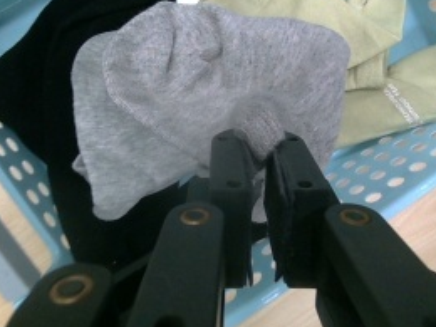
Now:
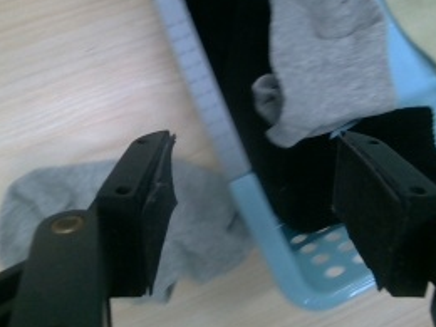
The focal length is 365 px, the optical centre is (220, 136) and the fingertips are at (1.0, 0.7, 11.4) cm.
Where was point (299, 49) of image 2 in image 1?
[106, 125]
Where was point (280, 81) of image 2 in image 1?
[85, 166]
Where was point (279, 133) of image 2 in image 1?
[99, 212]
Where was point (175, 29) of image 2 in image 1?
out of view
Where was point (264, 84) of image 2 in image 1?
[79, 164]
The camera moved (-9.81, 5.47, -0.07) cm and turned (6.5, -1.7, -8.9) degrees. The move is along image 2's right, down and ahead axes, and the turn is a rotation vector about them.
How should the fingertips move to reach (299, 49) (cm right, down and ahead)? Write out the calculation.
Match in image 1: (106, 125)
Lens distortion: small
Without the rotation = (106, 125) rotated by (-6.5, 1.7, 8.9) degrees = (118, 150)
Parallax in x = 118 - 299 = -181 px
Pixels from centre = 118 - 220 = -102 px
Depth = (focal length * move right - pixels from centre * move ahead) / parallax = (365 * (-9.81) - (-102) * (-0.07)) / (-181) = (-3580.65 - 7.14) / (-181) = -3587.79 / (-181) = 19.8 cm
Right of the camera = (x - centre x) * depth / focal length = (299 - 220) * 19.8 / 365 = 4.3 cm
Down from the camera = (y - centre y) * depth / focal length = (49 - 136) * 19.8 / 365 = -4.7 cm
Offset = (right, down, depth) - fingertips = (4.3, -4.7, 19.8) - (1.0, 0.7, 11.4) = (3.3, -5.4, 8.4) cm
If I closed now, would that point be between the fingertips? no
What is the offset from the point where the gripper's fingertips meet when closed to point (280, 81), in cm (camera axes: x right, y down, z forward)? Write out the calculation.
Match in image 1: (85, 166)
Lens distortion: small
Without the rotation = (85, 166) rotated by (-6.5, 1.7, 8.9) degrees = (89, 187)
Parallax in x = 89 - 280 = -191 px
Pixels from centre = 89 - 220 = -131 px
Depth = (focal length * move right - pixels from centre * move ahead) / parallax = (365 * (-9.81) - (-131) * (-0.07)) / (-191) = (-3580.65 - 9.17) / (-191) = -3589.82 / (-191) = 18.8 cm
Right of the camera = (x - centre x) * depth / focal length = (280 - 220) * 18.8 / 365 = 3.1 cm
Down from the camera = (y - centre y) * depth / focal length = (81 - 136) * 18.8 / 365 = -2.8 cm
Offset = (right, down, depth) - fingertips = (3.1, -2.8, 18.8) - (1.0, 0.7, 11.4) = (2.1, -3.5, 7.4) cm
If I closed now, would that point be between the fingertips? no
